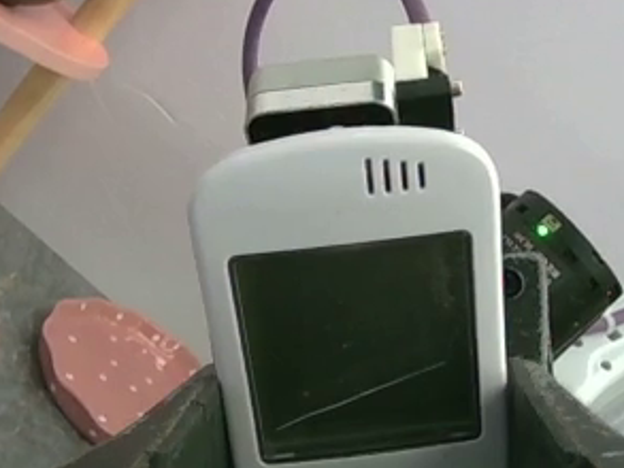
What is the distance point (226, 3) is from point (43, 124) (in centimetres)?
21.8

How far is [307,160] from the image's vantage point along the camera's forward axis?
0.120m

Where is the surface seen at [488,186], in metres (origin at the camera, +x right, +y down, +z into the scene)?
(0.026, -0.007, 0.121)

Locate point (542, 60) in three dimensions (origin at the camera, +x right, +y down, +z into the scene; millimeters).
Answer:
(218, -164, 780)

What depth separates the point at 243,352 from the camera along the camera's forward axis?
0.128 metres

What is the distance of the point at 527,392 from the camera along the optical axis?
0.417 ft

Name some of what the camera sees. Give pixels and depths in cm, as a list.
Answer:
- remote control (365, 335): 12.8 cm

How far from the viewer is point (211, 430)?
0.128 metres

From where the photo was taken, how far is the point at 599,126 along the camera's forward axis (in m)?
0.784

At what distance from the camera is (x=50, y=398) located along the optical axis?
639mm

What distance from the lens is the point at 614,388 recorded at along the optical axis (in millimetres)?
399

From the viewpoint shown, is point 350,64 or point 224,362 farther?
point 350,64

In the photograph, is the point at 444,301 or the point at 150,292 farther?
the point at 150,292

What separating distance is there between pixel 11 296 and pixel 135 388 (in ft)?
0.417

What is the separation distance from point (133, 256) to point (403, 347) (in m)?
0.753

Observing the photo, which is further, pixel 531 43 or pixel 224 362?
pixel 531 43

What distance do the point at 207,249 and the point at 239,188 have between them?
0.011m

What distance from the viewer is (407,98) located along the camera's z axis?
0.773 ft
